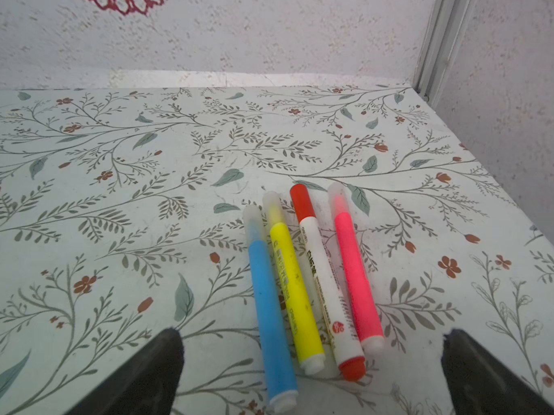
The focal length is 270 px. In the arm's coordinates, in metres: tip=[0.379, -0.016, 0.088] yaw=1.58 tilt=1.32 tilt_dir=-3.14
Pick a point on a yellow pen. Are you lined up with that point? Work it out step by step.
Yellow pen: at (310, 352)
Where the gripper would land if lowered straight down: (307, 407)
Offset right in the image ≈ 0.001 m
Offset up in the image ≈ 0.020 m
Image right, in the arm's axes = (cos(yaw), sin(yaw)) = (cos(1.58), sin(1.58)) = (-0.009, 1.000)
Image up, in the arm's axes = (-sin(yaw), cos(yaw)) = (-1.000, -0.009)
Move = offset right × image right + offset up × image up = 0.001 × (-0.009, 1.000) + 0.020 × (-1.000, -0.009) = (-0.020, 0.001) m
Goal = tip + move = (0.379, -0.016) + (-0.020, 0.001) = (0.359, -0.015) m
Distance to move = √((-0.020)² + 0.001²) = 0.02002 m
Lined up (within 0.02 m)? 0.02002 ≥ 0.02, so no
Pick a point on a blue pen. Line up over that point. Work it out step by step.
Blue pen: at (278, 362)
Where the gripper would land if lowered straight down: (307, 407)
Offset right in the image ≈ -0.017 m
Offset up in the image ≈ 0.015 m
Image right, in the arm's axes = (cos(yaw), sin(yaw)) = (cos(1.58), sin(1.58)) = (-0.009, 1.000)
Image up, in the arm's axes = (-sin(yaw), cos(yaw)) = (-1.000, -0.009)
Move = offset right × image right + offset up × image up = -0.017 × (-0.009, 1.000) + 0.015 × (-1.000, -0.009) = (-0.015, -0.017) m
Goal = tip + move = (0.379, -0.016) + (-0.015, -0.017) = (0.364, -0.033) m
Distance to move = √((-0.015)² + (-0.017)²) = 0.023 m
Lined up to begin with (within 0.02 m)? 0.023 ≥ 0.02, so no
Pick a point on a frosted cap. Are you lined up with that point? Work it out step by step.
Frosted cap: at (253, 221)
Where the gripper would land if lowered straight down: (307, 407)
Offset right in the image ≈ -0.045 m
Offset up in the image ≈ 0.112 m
Image right, in the arm's axes = (cos(yaw), sin(yaw)) = (cos(1.58), sin(1.58)) = (-0.009, 1.000)
Image up, in the arm's axes = (-sin(yaw), cos(yaw)) = (-1.000, -0.009)
Move = offset right × image right + offset up × image up = -0.045 × (-0.009, 1.000) + 0.112 × (-1.000, -0.009) = (-0.112, -0.046) m
Goal = tip + move = (0.379, -0.016) + (-0.112, -0.046) = (0.267, -0.062) m
Distance to move = √((-0.112)² + (-0.046)²) = 0.121 m
Lined up (within 0.02 m)? 0.121 ≥ 0.02, so no
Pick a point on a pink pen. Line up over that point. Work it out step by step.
Pink pen: at (364, 309)
Where the gripper would land if lowered straight down: (307, 407)
Offset right in the image ≈ 0.034 m
Offset up in the image ≈ 0.044 m
Image right, in the arm's axes = (cos(yaw), sin(yaw)) = (cos(1.58), sin(1.58)) = (-0.009, 1.000)
Image up, in the arm's axes = (-sin(yaw), cos(yaw)) = (-1.000, -0.009)
Move = offset right × image right + offset up × image up = 0.034 × (-0.009, 1.000) + 0.044 × (-1.000, -0.009) = (-0.044, 0.034) m
Goal = tip + move = (0.379, -0.016) + (-0.044, 0.034) = (0.335, 0.018) m
Distance to move = √((-0.044)² + 0.034²) = 0.056 m
Lined up to begin with (within 0.02 m)? 0.056 ≥ 0.02, so no
